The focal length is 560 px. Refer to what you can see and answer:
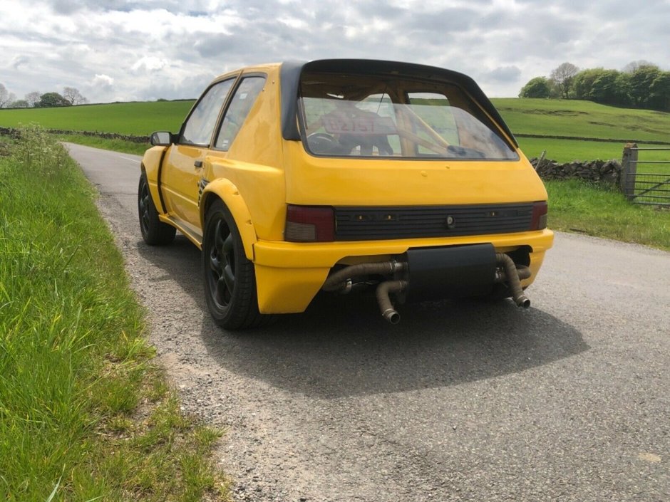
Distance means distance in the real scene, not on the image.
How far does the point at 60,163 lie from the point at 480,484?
1113 centimetres

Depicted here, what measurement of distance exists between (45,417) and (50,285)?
5.42 ft

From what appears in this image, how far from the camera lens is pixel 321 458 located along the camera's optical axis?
7.41 ft

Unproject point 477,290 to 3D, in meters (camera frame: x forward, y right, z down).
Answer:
(3.32, 0.84, 0.24)

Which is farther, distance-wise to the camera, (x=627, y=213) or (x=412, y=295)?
(x=627, y=213)

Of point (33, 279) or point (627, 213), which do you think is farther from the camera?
point (627, 213)

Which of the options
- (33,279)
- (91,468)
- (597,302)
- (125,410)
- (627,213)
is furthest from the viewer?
(627,213)

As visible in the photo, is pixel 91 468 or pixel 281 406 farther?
pixel 281 406

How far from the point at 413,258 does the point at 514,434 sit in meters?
1.06

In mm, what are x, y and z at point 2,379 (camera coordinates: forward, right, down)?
(2410, -1427, 553)

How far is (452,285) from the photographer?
3209 mm

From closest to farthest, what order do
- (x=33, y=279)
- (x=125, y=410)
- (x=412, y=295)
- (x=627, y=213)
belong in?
(x=125, y=410), (x=412, y=295), (x=33, y=279), (x=627, y=213)

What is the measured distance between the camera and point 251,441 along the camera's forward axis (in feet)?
7.70

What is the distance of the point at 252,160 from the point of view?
134 inches

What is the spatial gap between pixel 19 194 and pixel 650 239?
8.29 meters

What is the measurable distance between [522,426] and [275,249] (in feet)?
4.89

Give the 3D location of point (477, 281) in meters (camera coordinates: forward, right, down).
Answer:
(3.26, 0.83, 0.18)

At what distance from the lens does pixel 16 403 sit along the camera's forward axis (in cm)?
231

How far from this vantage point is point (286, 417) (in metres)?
2.57

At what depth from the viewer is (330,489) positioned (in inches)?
81.2

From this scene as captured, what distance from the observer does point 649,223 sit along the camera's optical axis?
31.8ft

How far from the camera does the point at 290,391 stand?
9.23 feet

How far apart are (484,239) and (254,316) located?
1.48 m
